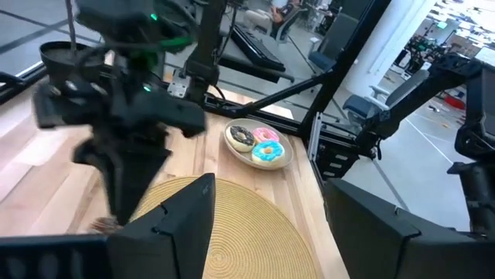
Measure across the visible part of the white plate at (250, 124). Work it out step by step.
Real size ≈ 19.4 cm
Opposite edges: (223, 131), (291, 158)
Size in the image = √((291 − 223)² + (158 − 131)²) = 73 px
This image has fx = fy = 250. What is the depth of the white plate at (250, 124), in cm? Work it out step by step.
Depth = focal length × real size ÷ size in the image = 250 × 19.4 ÷ 73 = 66.4 cm
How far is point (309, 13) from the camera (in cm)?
423.3
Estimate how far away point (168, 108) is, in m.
0.208
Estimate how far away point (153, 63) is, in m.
0.271
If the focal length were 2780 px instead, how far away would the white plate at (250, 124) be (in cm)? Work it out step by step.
Depth = focal length × real size ÷ size in the image = 2780 × 19.4 ÷ 73 = 738.8 cm
